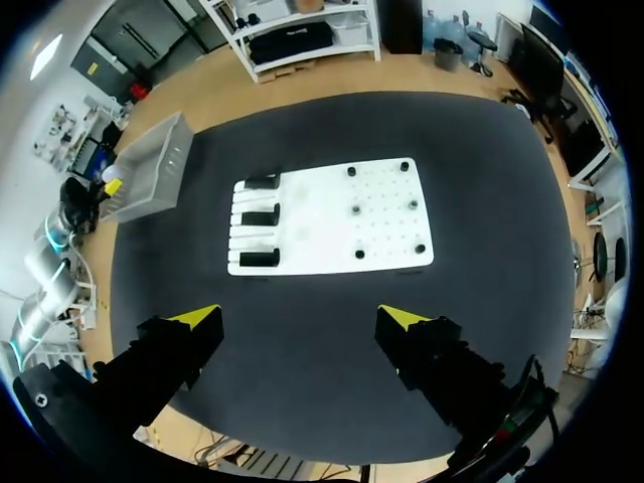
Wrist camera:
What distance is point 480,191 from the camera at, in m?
0.245 m

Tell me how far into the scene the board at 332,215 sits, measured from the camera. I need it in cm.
29.3 cm

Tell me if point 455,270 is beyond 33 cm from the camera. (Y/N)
N

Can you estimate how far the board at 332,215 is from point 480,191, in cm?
24.2 cm

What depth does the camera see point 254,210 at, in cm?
32.9 cm

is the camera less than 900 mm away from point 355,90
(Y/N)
N

